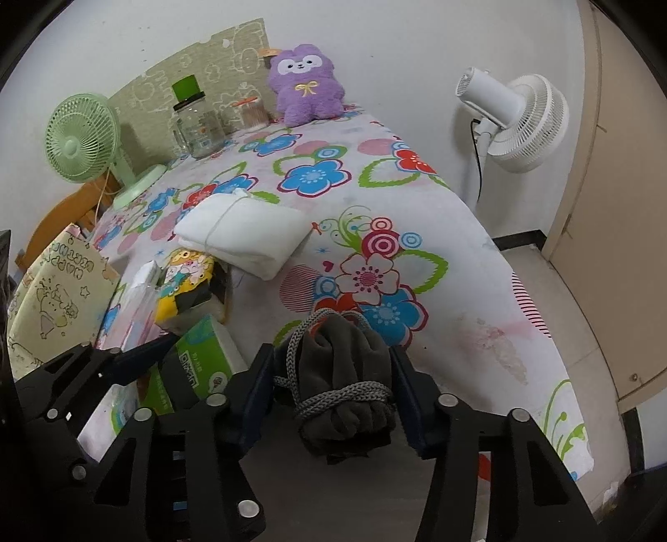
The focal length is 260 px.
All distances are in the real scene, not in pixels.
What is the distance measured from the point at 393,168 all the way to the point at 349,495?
0.28m

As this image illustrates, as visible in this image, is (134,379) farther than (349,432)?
Yes

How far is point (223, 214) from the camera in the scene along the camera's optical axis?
0.17m

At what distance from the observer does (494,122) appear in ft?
1.36

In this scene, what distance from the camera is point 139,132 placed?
1.475 ft

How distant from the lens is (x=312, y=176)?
26.3cm

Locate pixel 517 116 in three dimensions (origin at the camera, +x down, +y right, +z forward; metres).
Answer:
(-0.376, 0.413, 0.361)

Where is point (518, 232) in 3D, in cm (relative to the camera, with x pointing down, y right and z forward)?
(-24.7, 85.9, 93.1)

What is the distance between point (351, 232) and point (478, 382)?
13.6 cm

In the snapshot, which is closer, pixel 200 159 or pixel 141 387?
pixel 141 387

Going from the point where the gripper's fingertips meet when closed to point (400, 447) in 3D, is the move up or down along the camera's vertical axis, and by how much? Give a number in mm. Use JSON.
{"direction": "down", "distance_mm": 38}

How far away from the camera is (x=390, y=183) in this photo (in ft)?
0.74

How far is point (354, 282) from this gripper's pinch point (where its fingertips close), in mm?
53

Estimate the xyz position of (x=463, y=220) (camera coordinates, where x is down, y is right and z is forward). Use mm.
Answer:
(-51, 103, 178)

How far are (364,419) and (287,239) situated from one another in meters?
0.12

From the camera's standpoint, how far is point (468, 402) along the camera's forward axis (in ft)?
0.34

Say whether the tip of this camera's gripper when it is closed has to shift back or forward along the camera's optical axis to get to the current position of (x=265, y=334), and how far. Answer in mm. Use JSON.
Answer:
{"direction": "forward", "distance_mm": 21}

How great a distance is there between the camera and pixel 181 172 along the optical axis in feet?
1.39

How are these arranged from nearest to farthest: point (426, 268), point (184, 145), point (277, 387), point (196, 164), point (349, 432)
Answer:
point (349, 432) < point (277, 387) < point (426, 268) < point (196, 164) < point (184, 145)

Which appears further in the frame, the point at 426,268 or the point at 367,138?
the point at 367,138

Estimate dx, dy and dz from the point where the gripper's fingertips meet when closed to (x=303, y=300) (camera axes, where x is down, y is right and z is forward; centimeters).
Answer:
(-2.7, -1.9, 3.1)

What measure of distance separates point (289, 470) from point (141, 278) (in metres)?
0.20

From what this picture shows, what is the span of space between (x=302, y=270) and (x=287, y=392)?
0.10 metres

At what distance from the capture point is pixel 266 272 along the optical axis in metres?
0.16

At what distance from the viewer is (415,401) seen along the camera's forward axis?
3.01 inches

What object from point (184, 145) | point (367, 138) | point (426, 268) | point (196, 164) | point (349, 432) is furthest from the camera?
point (184, 145)

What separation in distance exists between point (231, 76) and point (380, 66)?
354mm
